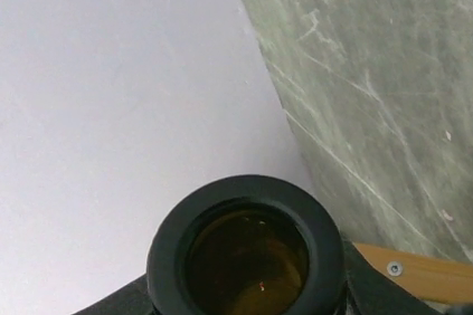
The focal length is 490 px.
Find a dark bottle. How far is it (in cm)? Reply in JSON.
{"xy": [245, 258], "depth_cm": 11.4}
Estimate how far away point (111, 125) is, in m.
0.475
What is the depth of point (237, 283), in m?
0.118
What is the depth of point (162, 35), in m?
0.462
